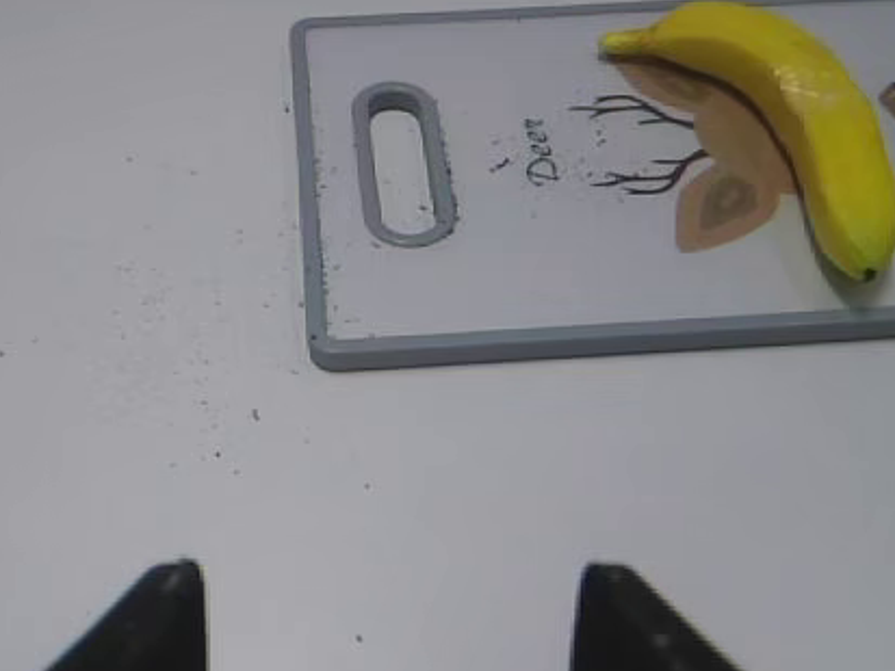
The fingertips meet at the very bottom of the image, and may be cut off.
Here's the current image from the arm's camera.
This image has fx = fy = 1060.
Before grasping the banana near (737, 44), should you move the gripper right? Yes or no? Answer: yes
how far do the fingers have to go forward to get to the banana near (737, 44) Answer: 406 mm
